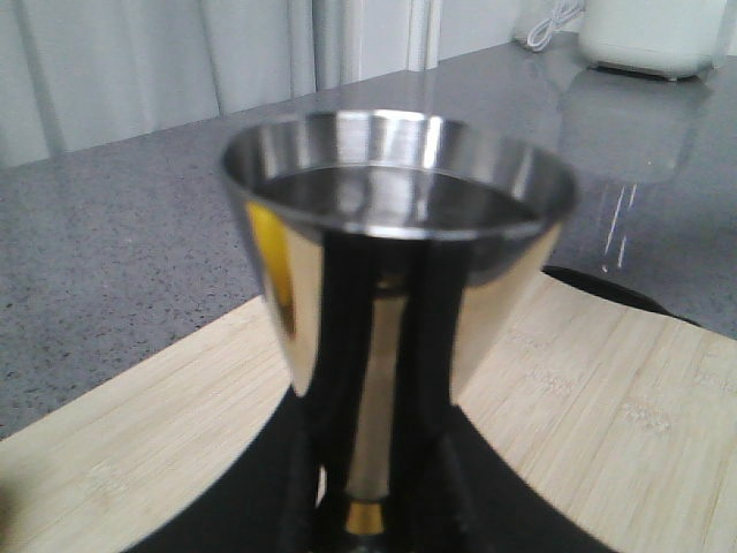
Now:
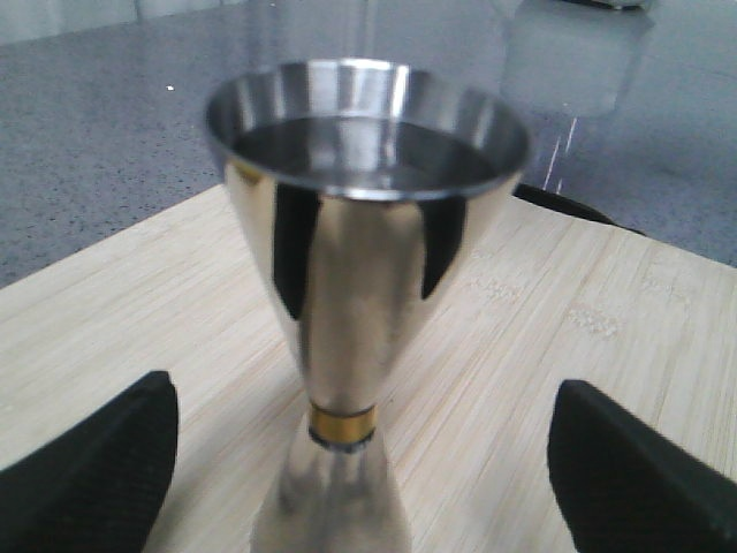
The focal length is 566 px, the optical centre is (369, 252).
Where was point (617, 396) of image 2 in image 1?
[670, 495]
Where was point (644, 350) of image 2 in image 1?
[697, 447]
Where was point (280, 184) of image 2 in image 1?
moved
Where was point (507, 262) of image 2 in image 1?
[561, 353]
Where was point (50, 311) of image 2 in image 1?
[154, 399]
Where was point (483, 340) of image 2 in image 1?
[537, 434]
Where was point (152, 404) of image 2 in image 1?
on the gripper
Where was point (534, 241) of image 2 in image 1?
[588, 331]
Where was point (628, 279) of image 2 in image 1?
[681, 372]
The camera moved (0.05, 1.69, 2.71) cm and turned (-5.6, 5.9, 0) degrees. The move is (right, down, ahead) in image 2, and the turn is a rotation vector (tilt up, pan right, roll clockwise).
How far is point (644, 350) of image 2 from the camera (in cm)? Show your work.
Match in image 1: (697, 447)
Lens distortion: small
Corrected for the turn = (697, 447) rotated by (5.6, -5.9, 0) degrees = (616, 379)
Parallax in y = 379 - 350 = 29 px
Pixels from centre = 379 - 252 = 127 px
Depth = (focal length × move down - pixels from centre × move ahead) / parallax = (566 × 1.69 - 127 × 2.71) / 29 = (956.54 - 344.17) / 29 = 612.37 / 29 = 21.1 cm
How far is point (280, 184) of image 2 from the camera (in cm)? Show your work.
Match in image 1: it moved, so can't triangulate
Depth ≈ 6.7 cm
